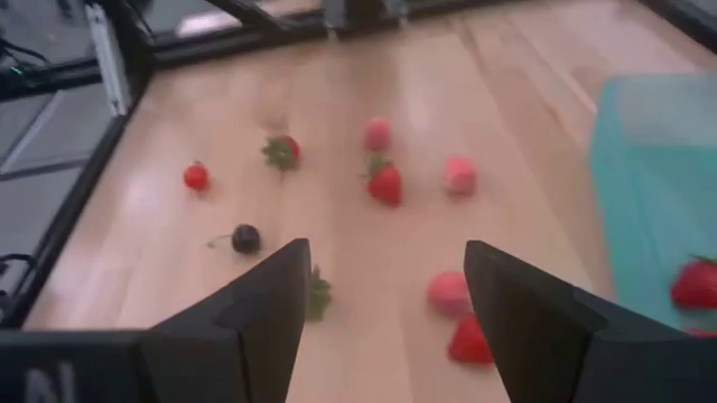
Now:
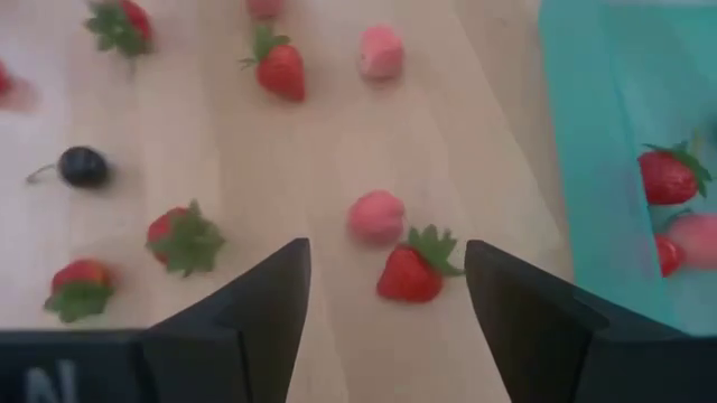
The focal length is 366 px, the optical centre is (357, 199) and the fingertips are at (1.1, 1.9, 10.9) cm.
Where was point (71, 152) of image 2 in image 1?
[240, 228]
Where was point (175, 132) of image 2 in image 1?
[307, 221]
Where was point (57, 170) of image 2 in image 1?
[231, 238]
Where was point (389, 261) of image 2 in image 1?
[457, 329]
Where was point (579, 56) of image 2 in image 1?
[618, 182]
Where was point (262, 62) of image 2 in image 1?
[373, 177]
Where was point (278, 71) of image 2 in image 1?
[383, 184]
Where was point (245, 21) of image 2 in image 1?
[363, 151]
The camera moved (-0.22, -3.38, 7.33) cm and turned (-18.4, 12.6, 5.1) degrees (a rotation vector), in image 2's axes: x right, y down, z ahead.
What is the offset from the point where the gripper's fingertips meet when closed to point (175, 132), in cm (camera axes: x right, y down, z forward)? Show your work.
In image 1: (307, 221)
Lens distortion: small
With the camera's turn undone = (307, 221) rotated by (18.4, -12.6, -5.1) degrees = (214, 107)
Disparity in x = 214 - 175 = 39 px
Pixels from centre = 214 - 357 = -143 px
Depth = (focal length · move right - pixels from centre · move ahead) / disparity = (366 · (-0.22) - (-143) · 7.33) / 39 = (-80.52 - (-1048.19)) / 39 = 967.67 / 39 = 24.8 cm
Right of the camera = (x - centre x) · depth / focal length = (175 - 357) · 24.8 / 366 = -12.3 cm
Down from the camera = (y - centre y) · depth / focal length = (132 - 199) · 24.8 / 366 = -4.5 cm
Offset = (right, down, depth) - fingertips = (-12.3, -4.5, 24.8) - (1.1, 1.9, 10.9) = (-13.4, -6.4, 13.9) cm
If I closed now, would that point be between the fingertips? no
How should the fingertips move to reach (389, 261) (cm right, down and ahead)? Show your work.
In image 1: (457, 329)
Lens distortion: small
With the camera's turn undone = (457, 329) rotated by (18.4, -12.6, -5.1) degrees = (376, 199)
Disparity in y = 199 - 261 = -62 px
Pixels from centre = 199 - 199 = 0 px
Depth = (focal length · move down - pixels from centre · move ahead) / disparity = (366 · (-3.38) - 0 · 7.33) / (-62) = (-1237.08 - 0) / (-62) = -1237.08 / (-62) = 20.0 cm
Right of the camera = (x - centre x) · depth / focal length = (389 - 357) · 20.0 / 366 = 1.7 cm
Down from the camera = (y - centre y) · depth / focal length = (261 - 199) · 20.0 / 366 = 3.4 cm
Offset = (right, down, depth) - fingertips = (1.7, 3.4, 20.0) - (1.1, 1.9, 10.9) = (0.6, 1.5, 9.1) cm
If I closed now, would that point be between the fingertips? no
